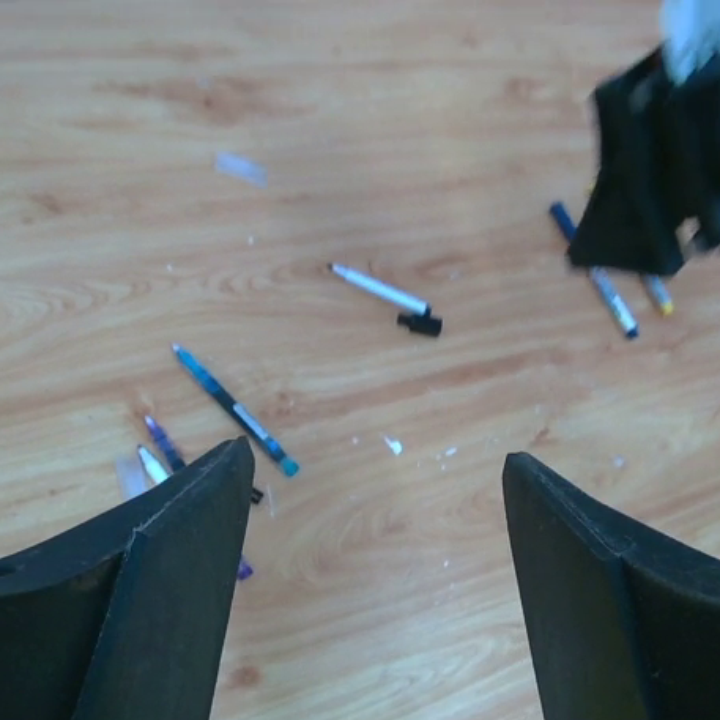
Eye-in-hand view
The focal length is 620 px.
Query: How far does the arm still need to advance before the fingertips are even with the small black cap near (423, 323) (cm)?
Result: 25.4 centimetres
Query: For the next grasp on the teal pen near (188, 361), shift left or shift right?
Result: left
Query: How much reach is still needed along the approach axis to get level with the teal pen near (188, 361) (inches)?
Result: 7.6 inches
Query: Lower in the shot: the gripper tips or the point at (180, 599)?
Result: the point at (180, 599)
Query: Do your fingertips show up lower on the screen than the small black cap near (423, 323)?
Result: yes
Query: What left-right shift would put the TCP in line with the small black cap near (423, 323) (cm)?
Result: 2.9 centimetres right
